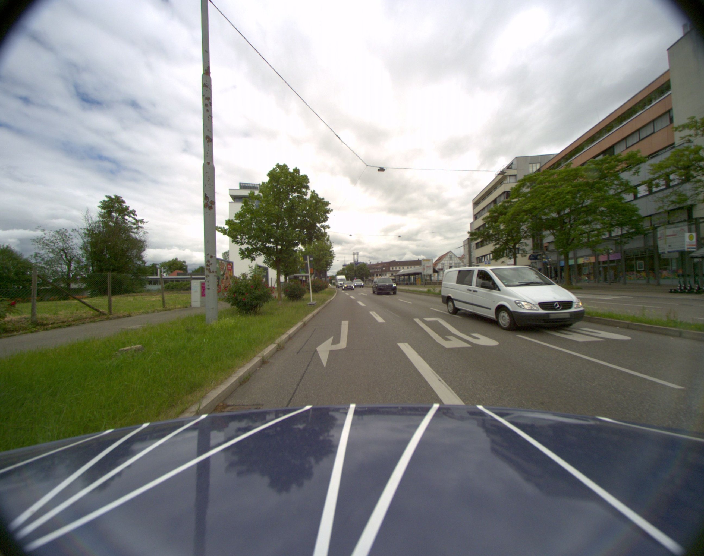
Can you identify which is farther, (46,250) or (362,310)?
(46,250)

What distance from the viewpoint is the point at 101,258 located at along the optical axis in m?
31.6

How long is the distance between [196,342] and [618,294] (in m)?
27.6

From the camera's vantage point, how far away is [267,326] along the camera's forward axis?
8088 mm

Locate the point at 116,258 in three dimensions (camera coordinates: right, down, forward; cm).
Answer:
(-3141, -290, 3282)

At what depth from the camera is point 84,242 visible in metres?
30.6

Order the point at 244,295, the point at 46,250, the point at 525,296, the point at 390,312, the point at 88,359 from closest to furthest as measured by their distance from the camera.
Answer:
the point at 88,359
the point at 525,296
the point at 244,295
the point at 390,312
the point at 46,250

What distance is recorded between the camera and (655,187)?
20.5 metres

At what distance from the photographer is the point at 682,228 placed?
2160 centimetres

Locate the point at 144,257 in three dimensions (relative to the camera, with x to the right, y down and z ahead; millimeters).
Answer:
(-32707, -3655, 38797)

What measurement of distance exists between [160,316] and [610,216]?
35.5 meters

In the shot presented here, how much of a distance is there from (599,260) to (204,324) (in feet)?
138

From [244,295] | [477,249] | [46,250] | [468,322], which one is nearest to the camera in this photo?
[468,322]

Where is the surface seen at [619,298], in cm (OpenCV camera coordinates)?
(1861, 124, 1732)

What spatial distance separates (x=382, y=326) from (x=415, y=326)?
112 centimetres

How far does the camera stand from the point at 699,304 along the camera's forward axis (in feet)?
44.4

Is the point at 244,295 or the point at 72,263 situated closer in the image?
the point at 244,295

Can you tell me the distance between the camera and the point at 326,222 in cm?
1449

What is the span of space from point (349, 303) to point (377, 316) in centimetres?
623

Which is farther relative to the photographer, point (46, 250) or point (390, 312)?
point (46, 250)

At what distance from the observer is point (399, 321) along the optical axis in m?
9.79

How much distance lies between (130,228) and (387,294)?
4287cm

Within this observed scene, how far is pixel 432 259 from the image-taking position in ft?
156
